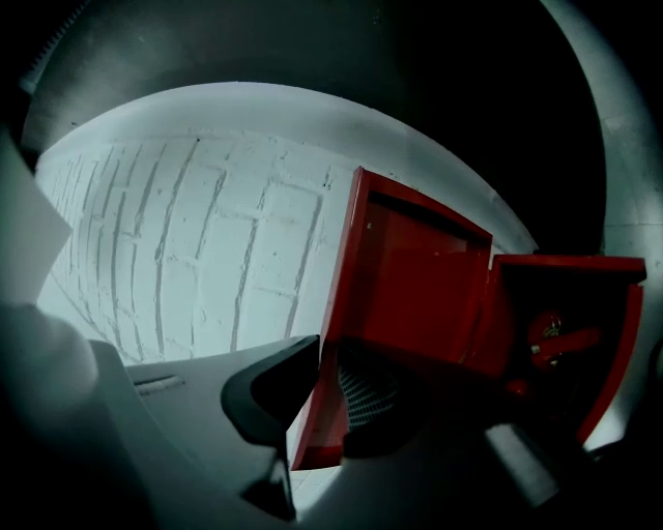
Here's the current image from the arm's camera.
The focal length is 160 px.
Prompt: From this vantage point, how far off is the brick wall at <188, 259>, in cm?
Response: About 15.1 cm

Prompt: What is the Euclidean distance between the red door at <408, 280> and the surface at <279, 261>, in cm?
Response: About 13.1 cm

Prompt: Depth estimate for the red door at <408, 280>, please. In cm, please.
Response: About 11.5 cm

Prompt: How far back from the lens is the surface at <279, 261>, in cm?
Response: About 16.9 cm

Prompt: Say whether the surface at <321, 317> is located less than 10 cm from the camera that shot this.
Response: No

